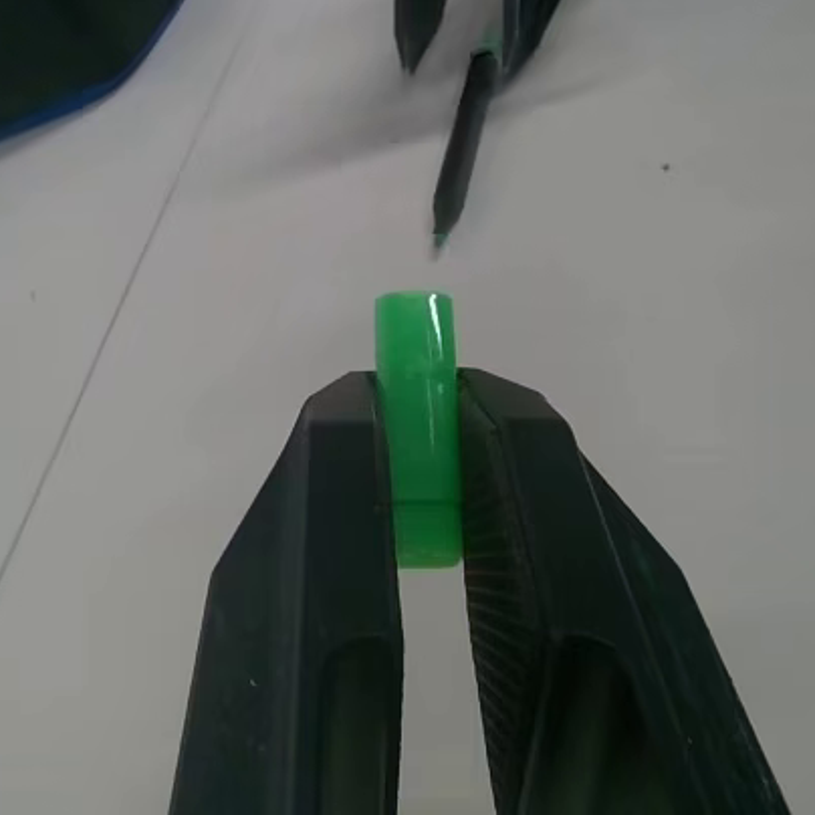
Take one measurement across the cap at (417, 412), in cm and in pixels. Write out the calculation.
Real size ~ 3.2 cm
Endpoints: (413, 291), (424, 567)
Size in the image = sqrt((424 - 413)**2 + (567 - 291)**2) = 276 px
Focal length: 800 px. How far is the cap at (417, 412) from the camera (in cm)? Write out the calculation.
Distance from the camera = focal length * real size / size in the image = 800 * 3.2 / 276 = 9.3 cm
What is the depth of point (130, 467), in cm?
27.3
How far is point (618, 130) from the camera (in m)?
0.258
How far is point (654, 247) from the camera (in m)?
0.220
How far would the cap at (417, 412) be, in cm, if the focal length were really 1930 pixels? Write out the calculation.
Distance from the camera = focal length * real size / size in the image = 1930 * 3.2 / 276 = 22.4 cm
